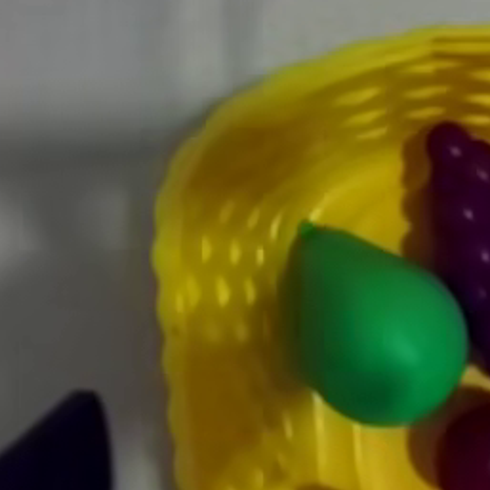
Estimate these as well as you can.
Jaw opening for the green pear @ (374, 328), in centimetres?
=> 8.2 centimetres
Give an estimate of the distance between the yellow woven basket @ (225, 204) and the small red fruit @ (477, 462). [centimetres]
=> 15.3 centimetres
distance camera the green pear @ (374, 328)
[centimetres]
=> 27.2 centimetres
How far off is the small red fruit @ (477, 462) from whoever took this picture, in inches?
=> 11.5 inches
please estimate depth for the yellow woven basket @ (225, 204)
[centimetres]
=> 26.6 centimetres
